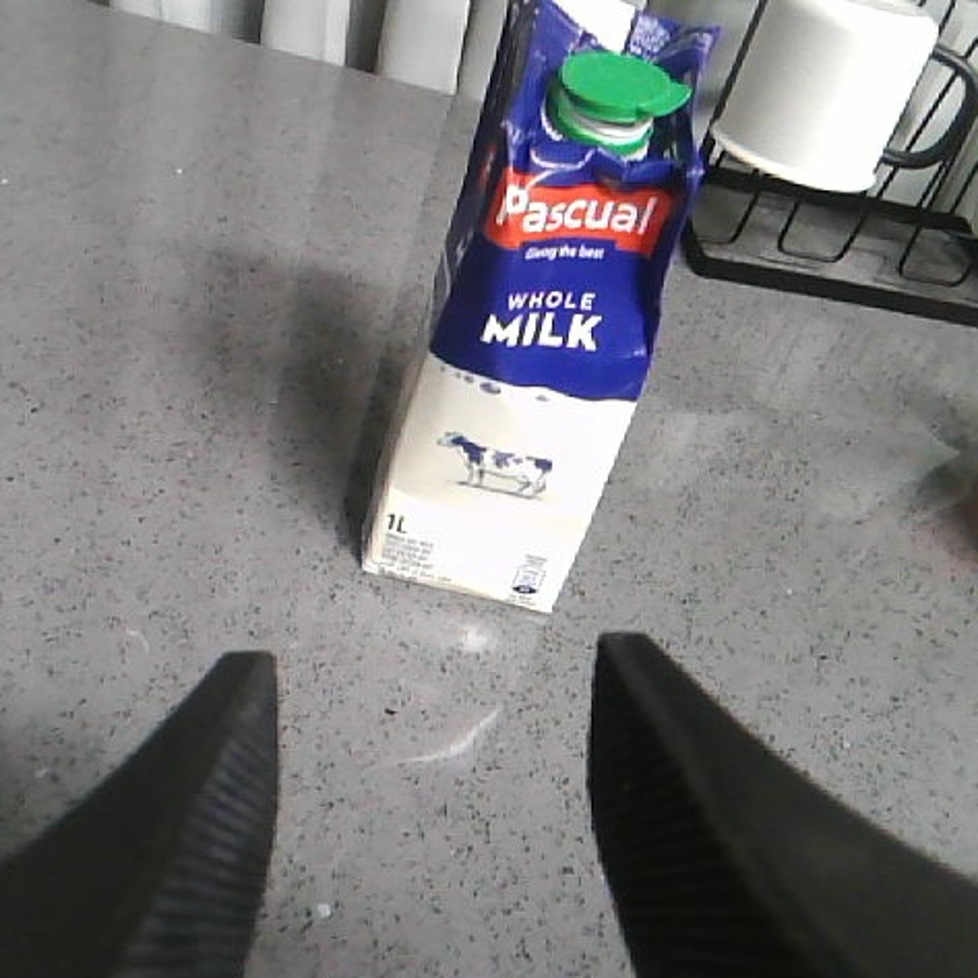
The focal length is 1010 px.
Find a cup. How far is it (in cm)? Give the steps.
Position in the image: (828, 71)
Edge pixels: (747, 51), (962, 137)
Size in pixels = √((962 - 747)² + (137 - 51)²) = 232 px
Physical size ≈ 13.1 cm
Distance from the camera = focal length × physical size / size in pixels = 1010 × 13.1 / 232 = 57.0 cm
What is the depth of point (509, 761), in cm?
33.5
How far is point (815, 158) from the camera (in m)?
0.547
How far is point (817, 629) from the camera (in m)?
0.414
